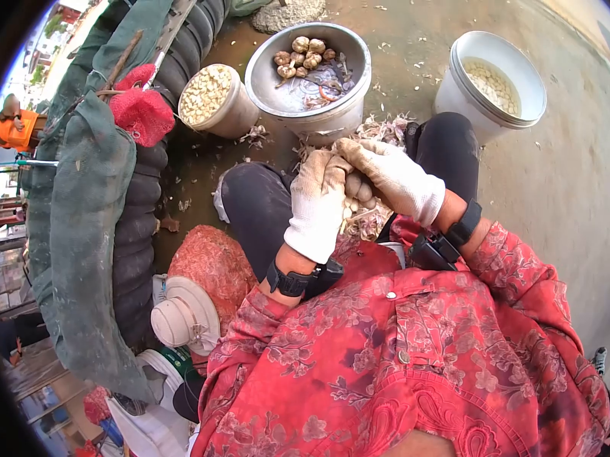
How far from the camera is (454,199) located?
0.750 ft

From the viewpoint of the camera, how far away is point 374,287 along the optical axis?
24.7cm

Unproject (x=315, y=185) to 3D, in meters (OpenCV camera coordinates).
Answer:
(0.011, -0.048, 0.257)

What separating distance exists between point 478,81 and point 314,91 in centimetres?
58.5

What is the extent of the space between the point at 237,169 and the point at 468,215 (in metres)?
0.39

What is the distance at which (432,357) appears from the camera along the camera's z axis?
0.15m

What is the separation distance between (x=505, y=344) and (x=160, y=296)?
1.32 meters

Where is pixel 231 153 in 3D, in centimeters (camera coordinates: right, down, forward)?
(-32.0, -32.1, 94.7)

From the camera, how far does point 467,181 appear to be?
1.052ft

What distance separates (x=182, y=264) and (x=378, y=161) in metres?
0.77

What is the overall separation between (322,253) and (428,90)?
91.4cm

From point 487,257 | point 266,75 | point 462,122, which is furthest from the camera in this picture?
point 266,75

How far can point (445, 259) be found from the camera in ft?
0.78

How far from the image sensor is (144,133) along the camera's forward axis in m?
0.49

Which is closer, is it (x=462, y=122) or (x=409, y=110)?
(x=462, y=122)

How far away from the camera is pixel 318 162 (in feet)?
0.86

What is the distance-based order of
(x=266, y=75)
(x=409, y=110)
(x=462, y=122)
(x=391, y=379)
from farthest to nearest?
1. (x=409, y=110)
2. (x=266, y=75)
3. (x=462, y=122)
4. (x=391, y=379)

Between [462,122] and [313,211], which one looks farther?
[462,122]

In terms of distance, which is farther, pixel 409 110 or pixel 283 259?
pixel 409 110

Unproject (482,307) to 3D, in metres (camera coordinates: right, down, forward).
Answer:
(0.187, 0.085, 0.186)

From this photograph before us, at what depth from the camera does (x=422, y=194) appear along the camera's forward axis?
0.759 feet

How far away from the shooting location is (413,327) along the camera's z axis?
0.17 metres

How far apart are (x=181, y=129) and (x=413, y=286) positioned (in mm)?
1218
